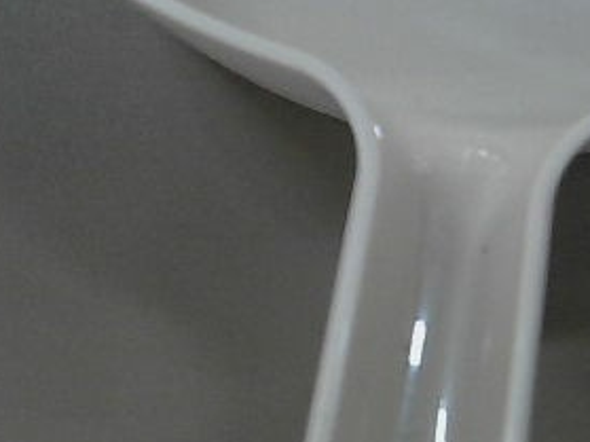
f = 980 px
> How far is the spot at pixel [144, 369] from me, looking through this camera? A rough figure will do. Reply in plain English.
I'd estimate 22 cm.
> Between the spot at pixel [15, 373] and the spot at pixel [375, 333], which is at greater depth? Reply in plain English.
My answer is the spot at pixel [15, 373].
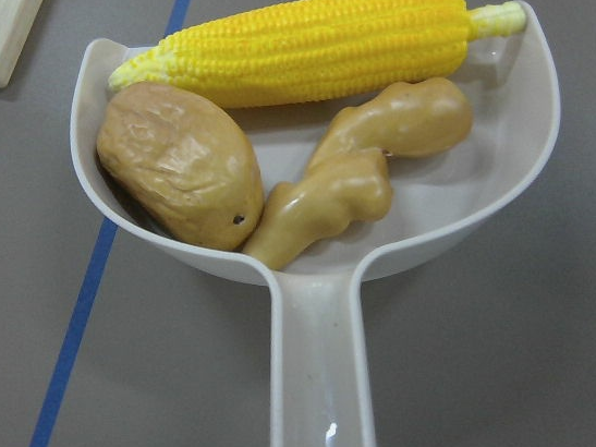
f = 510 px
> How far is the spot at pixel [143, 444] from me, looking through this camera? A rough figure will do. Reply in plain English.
I'd estimate 27 cm.
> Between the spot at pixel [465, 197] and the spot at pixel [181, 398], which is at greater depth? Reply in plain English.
My answer is the spot at pixel [181, 398].
